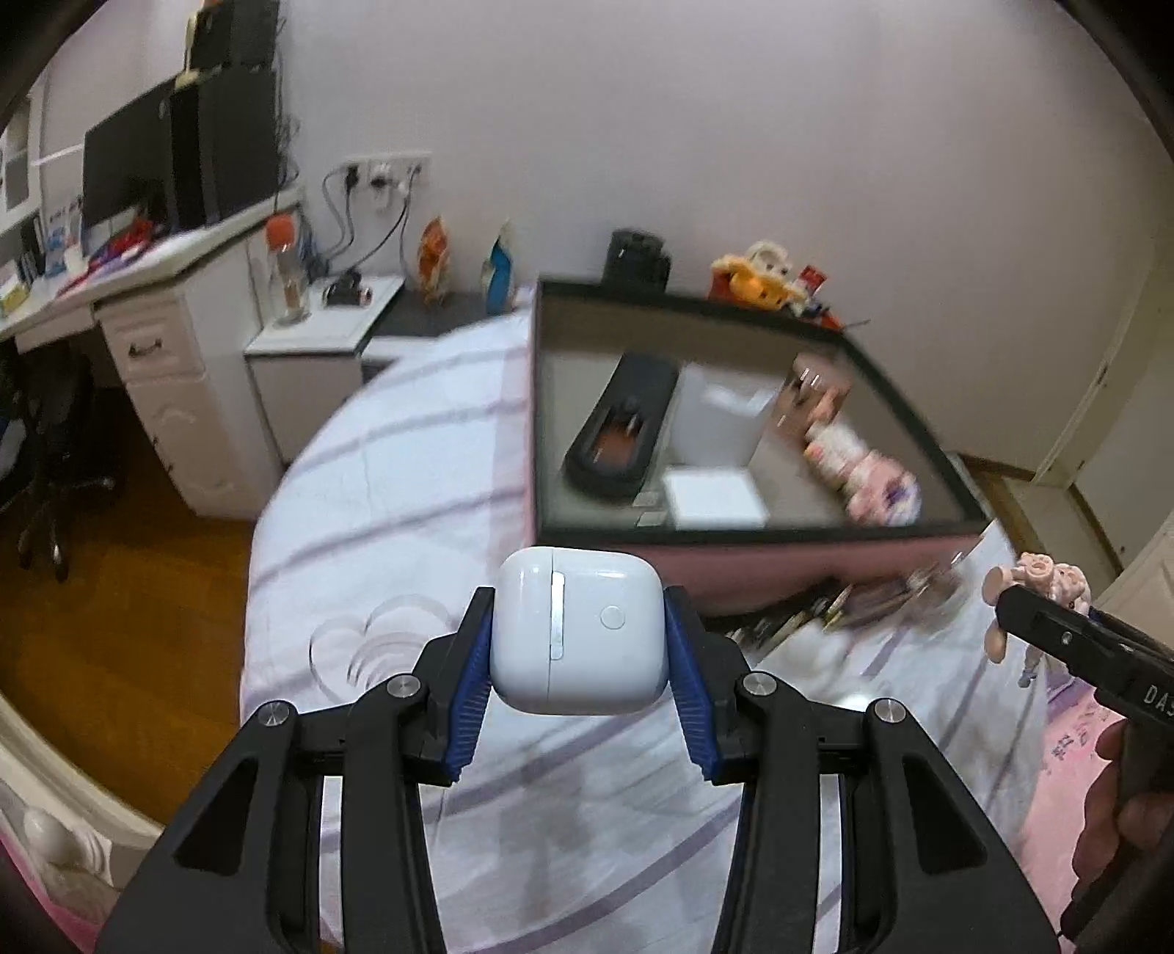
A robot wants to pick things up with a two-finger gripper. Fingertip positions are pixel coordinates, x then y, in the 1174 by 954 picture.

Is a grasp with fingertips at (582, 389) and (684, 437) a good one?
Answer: Yes

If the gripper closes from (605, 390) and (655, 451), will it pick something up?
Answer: No

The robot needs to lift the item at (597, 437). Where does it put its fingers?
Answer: [[583, 401], [677, 432]]

